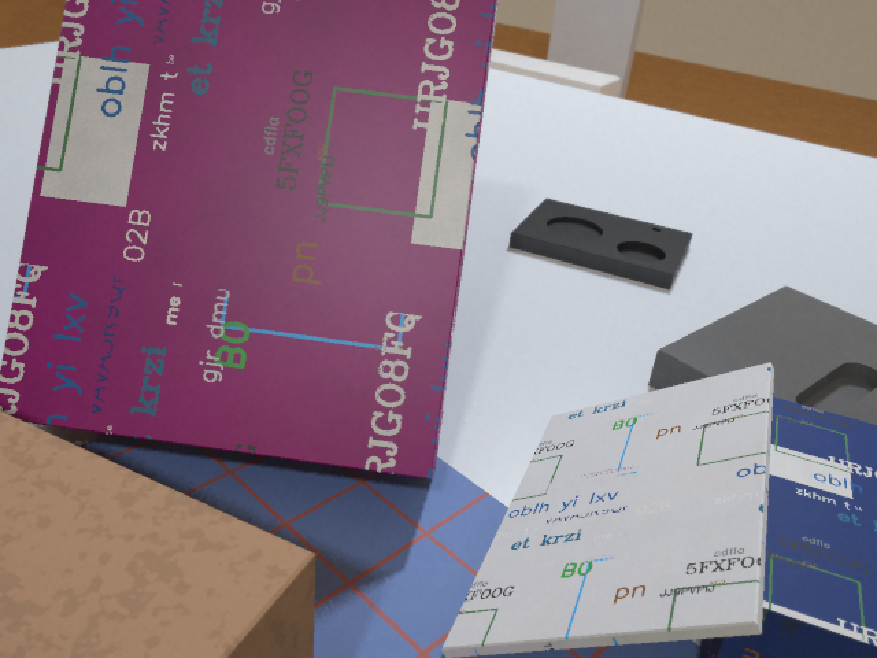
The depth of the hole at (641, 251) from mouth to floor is 0.6 cm.
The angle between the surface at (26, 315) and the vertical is 35°.
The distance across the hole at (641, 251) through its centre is 3.0 cm.
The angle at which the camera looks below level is 30°.
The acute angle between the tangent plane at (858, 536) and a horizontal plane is 0°.
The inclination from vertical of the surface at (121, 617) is 90°.
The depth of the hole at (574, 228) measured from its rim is 0.4 cm.
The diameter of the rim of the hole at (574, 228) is 3.7 cm.
